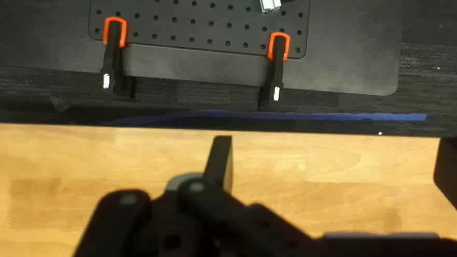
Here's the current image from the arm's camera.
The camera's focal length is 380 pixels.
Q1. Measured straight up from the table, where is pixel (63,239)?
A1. 0.0in

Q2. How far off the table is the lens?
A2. 21.6in

